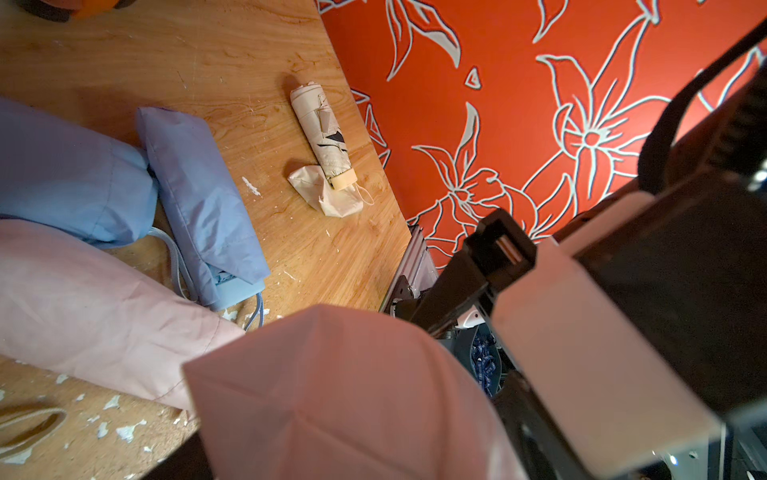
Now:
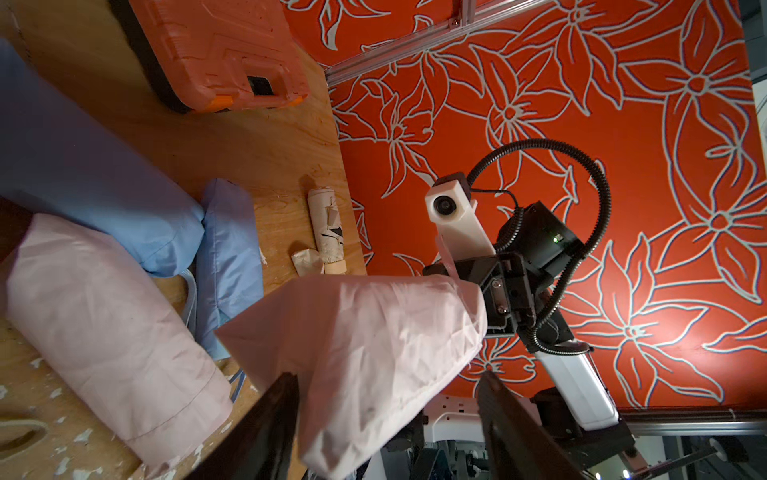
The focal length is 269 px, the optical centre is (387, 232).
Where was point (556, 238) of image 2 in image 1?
moved
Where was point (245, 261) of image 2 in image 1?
[217, 203]
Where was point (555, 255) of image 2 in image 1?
moved
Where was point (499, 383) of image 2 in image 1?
on the gripper
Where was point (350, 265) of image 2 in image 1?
[363, 172]
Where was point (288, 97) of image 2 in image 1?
out of view
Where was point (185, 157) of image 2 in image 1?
[102, 87]
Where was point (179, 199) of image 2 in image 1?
[98, 150]
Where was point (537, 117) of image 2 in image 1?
out of view
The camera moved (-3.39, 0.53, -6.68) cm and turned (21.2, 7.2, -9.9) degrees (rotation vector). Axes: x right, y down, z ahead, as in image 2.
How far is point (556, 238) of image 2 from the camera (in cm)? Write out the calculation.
Same point in image 1: it moved, so can't triangulate
Estimated depth ≈ 30.4 cm
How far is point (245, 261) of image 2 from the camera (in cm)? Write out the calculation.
Same point in image 1: (217, 203)
Lens distortion: small
Without the rotation = (217, 203) rotated by (-21.2, -7.2, 9.9) degrees = (163, 270)
Parallax in x = 163 - 245 = -82 px
Pixels from centre = 163 - 387 = -224 px
Depth = (focal length · move right - pixels from centre · move ahead) / parallax = (269 · (-3.39) - (-224) · (-6.68)) / (-82) = (-911.91 - 1496.32) / (-82) = -2408.23 / (-82) = 29.4 cm
